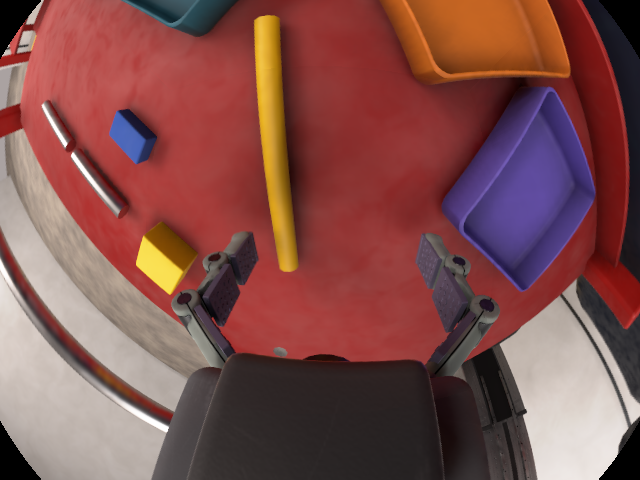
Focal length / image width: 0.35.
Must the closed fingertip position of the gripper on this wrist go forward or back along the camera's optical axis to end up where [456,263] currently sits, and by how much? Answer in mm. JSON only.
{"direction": "back", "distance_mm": 41}

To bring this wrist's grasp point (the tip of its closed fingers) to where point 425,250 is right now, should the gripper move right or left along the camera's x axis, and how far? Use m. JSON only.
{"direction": "right", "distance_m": 0.052}

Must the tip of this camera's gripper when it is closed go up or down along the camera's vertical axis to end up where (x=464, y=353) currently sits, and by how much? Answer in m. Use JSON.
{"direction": "down", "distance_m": 0.039}

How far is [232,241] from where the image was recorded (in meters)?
0.128

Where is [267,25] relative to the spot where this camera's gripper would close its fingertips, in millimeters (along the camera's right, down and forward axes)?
(-41, -127, -58)

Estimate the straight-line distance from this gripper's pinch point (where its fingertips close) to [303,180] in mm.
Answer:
51

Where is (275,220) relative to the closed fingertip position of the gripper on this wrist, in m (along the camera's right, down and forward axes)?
(-0.041, -0.017, 0.009)

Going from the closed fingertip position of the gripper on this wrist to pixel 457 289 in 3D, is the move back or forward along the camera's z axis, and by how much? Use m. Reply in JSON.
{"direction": "back", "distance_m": 0.055}

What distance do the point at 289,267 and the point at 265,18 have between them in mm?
174

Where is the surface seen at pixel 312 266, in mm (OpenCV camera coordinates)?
(-6, 22, 186)

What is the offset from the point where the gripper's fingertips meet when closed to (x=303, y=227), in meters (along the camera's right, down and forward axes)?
(-0.023, -0.013, 0.027)

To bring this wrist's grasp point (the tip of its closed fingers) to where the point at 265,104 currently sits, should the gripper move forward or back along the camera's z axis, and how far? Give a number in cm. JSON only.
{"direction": "back", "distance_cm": 3.1}

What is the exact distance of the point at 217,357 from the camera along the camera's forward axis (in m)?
0.067

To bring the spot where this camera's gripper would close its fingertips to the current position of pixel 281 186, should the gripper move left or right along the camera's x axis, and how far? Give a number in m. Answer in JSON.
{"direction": "left", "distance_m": 0.035}

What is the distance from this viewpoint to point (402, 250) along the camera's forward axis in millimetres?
171

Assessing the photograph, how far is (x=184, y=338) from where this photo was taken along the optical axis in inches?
75.47

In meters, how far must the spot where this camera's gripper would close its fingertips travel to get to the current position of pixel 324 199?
0.036

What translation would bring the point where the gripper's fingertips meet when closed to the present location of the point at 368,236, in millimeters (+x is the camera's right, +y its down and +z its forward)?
(26, -7, 27)
